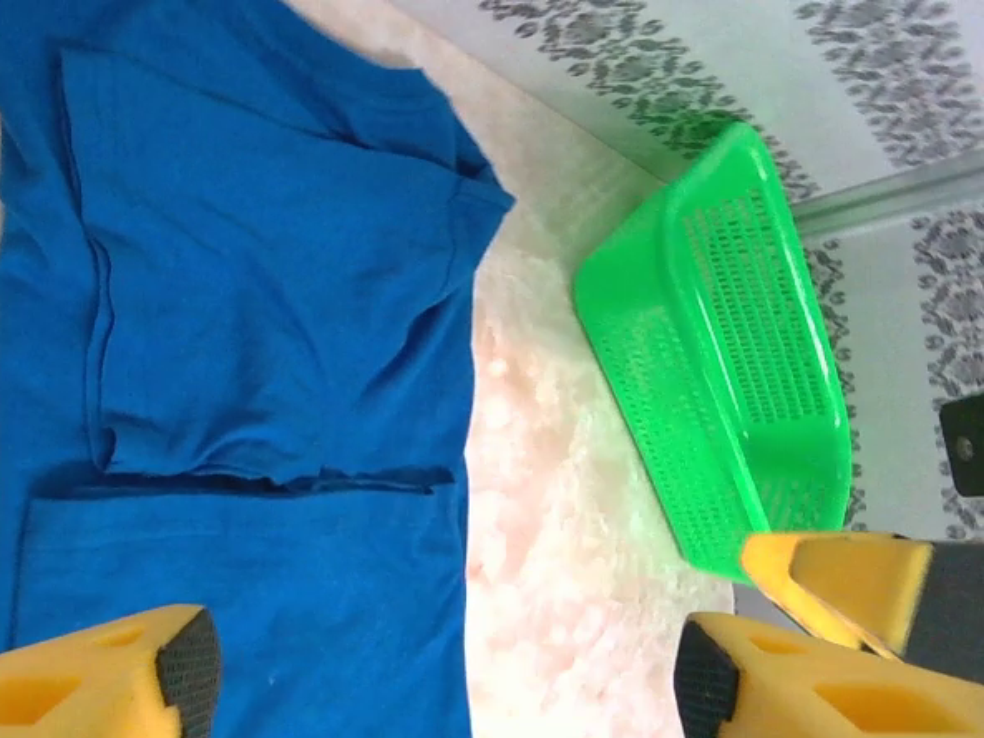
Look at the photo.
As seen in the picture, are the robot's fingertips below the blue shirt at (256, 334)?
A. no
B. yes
B

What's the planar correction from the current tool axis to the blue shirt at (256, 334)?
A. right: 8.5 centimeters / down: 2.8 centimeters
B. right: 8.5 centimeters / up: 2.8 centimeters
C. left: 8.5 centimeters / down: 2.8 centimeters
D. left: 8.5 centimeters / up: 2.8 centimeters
C

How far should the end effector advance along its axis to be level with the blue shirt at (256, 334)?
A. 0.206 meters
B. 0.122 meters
A

